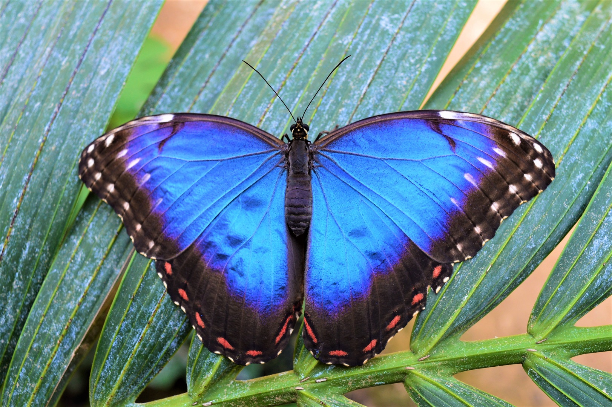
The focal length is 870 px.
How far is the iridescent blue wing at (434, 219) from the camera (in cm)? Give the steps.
Edges: (307, 348), (527, 133)
Physical size ≈ 7.9 cm
Size in the image = √((527 − 307)² + (348 − 133)²) = 308 px
Depth = focal length × physical size ÷ size in the image = 870 × 7.9 ÷ 308 = 22.3 cm
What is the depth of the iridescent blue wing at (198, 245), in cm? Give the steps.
Edges: (116, 128), (282, 349)
Physical size ≈ 7.6 cm
Size in the image = √((282 − 116)² + (349 − 128)²) = 276 px
Depth = focal length × physical size ÷ size in the image = 870 × 7.6 ÷ 276 = 24.0 cm
